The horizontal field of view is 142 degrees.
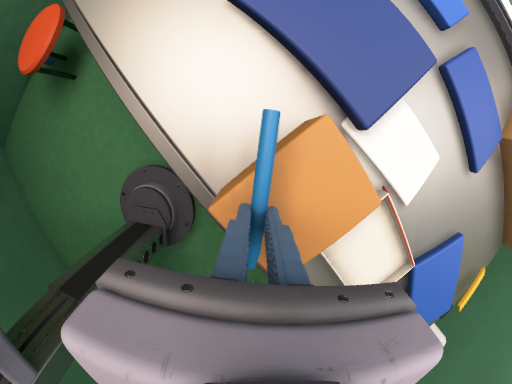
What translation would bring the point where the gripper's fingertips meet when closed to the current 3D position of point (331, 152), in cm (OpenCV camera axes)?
(8.5, -6.9, 1.4)

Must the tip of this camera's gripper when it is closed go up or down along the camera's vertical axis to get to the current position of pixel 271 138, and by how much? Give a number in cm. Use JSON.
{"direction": "up", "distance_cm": 7.0}

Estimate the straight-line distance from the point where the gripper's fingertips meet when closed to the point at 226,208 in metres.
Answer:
0.047

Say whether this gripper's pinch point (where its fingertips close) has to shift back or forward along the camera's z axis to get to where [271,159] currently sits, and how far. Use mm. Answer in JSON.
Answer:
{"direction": "back", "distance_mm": 29}

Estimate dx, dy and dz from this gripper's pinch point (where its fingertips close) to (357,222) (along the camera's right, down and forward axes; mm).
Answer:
(130, 16, 36)

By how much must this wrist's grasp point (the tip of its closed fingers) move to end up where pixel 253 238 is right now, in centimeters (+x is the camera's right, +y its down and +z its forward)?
(-0.4, 2.1, -1.0)

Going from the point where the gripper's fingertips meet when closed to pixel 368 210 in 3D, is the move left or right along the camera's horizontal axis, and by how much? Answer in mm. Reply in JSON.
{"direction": "right", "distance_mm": 145}

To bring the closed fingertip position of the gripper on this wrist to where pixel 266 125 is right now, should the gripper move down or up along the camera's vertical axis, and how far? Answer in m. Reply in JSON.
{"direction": "up", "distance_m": 0.081}

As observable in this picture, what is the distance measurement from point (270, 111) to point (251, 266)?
6.07 inches

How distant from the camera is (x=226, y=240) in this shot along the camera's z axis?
125 mm

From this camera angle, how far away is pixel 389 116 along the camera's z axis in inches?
11.43

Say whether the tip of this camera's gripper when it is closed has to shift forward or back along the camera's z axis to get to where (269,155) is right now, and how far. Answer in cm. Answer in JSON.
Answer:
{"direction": "back", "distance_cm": 3.1}

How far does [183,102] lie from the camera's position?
11.68 inches

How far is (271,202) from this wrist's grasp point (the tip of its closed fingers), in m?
0.035

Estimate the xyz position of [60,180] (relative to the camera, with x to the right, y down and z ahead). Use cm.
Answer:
(-146.2, -8.6, 104.5)

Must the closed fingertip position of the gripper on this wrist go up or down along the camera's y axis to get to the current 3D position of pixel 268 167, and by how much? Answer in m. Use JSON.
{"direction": "up", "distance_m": 0.045}

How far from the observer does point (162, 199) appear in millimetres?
941

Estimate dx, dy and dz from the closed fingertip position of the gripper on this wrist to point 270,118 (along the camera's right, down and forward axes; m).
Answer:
(0.011, -0.087, -0.039)
